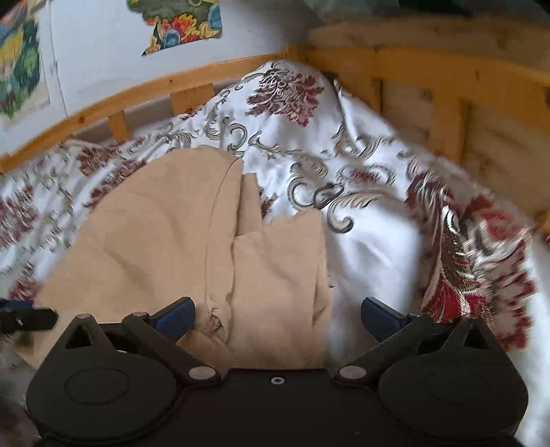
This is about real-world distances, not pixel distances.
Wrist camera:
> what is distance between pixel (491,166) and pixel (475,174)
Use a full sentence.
distance from pixel (491,166) to pixel (475,174) is roughly 1.1 inches
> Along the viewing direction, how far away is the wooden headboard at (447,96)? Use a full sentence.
The depth of the wooden headboard at (447,96) is 9.2 inches.
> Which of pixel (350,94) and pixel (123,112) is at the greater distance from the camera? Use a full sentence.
Comparing pixel (350,94) with pixel (123,112), the object at greater depth is pixel (123,112).
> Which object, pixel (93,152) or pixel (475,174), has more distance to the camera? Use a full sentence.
When pixel (93,152) and pixel (475,174) are compared by camera distance, the farther is pixel (93,152).
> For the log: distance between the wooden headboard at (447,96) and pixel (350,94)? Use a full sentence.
Pixel (350,94) lies at a distance from the wooden headboard at (447,96) of about 7.9 inches.
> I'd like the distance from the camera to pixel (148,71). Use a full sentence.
In this image, the depth of pixel (148,71) is roughly 21.5 inches.
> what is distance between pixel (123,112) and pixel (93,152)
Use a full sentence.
The Euclidean distance from pixel (123,112) to pixel (93,152) measures 5.4 inches.
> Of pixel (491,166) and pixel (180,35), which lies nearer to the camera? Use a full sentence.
The nearer to the camera, of pixel (491,166) and pixel (180,35), is pixel (491,166).
